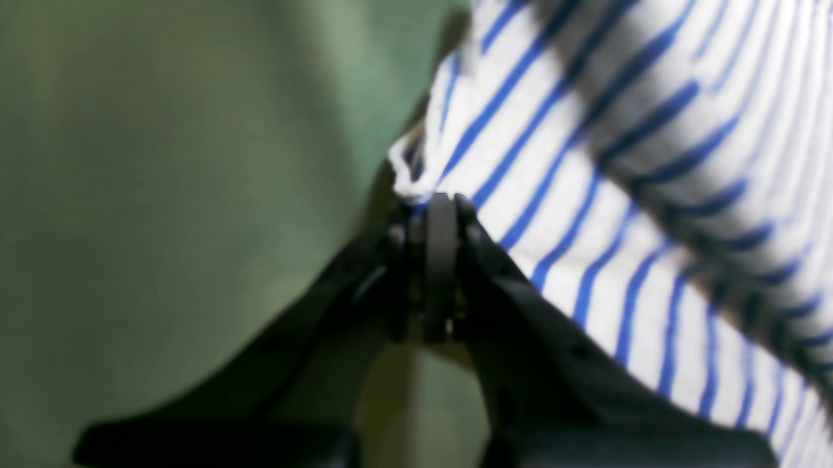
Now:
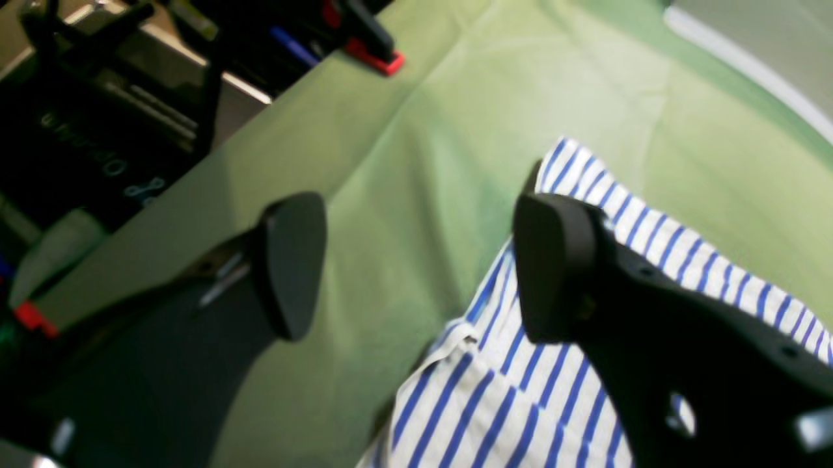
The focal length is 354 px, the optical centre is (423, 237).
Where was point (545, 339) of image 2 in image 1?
on the gripper
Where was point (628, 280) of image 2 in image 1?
on the gripper
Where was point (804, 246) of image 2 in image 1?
out of view
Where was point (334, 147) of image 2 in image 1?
out of view
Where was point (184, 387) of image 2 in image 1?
on the gripper
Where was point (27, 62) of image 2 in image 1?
out of view
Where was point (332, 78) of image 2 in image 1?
out of view
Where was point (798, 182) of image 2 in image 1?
out of view
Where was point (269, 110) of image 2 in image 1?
out of view
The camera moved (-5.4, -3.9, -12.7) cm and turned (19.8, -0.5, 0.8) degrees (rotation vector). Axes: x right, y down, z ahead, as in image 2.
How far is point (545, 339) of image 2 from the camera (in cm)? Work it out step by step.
In image 1: it moves with the camera, so can't triangulate
Depth by eye ≈ 9.1 cm
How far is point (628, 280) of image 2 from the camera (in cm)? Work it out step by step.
In image 1: it moves with the camera, so can't triangulate
Depth by eye ≈ 7.3 cm
